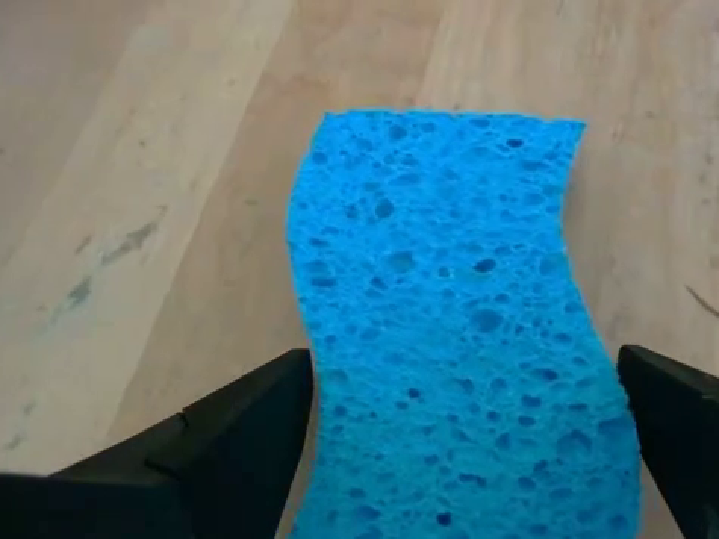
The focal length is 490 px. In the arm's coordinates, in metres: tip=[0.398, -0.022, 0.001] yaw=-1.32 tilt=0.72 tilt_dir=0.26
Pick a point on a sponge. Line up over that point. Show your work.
Sponge: pixel (457, 305)
Where the gripper would land: (460, 363)
Offset right in the picture ~ -0.002 m
Offset up in the picture ~ 0.010 m
Picture right, in the arm's axes = (cos(yaw), sin(yaw)) = (cos(-1.32), sin(-1.32)) = (0.248, -0.969)
Picture up, in the arm's axes = (-sin(yaw), cos(yaw)) = (0.969, 0.248)
Move = offset right * picture right + offset up * picture up = -0.002 * (0.248, -0.969) + 0.010 * (0.969, 0.248) = (0.009, 0.004) m
Goal = tip + move = (0.398, -0.022) + (0.009, 0.004) = (0.407, -0.018) m
Distance to move = sqrt(0.009**2 + 0.004**2) = 0.010 m
Already lined up (within 0.02 m)? 0.010 < 0.02, so yes
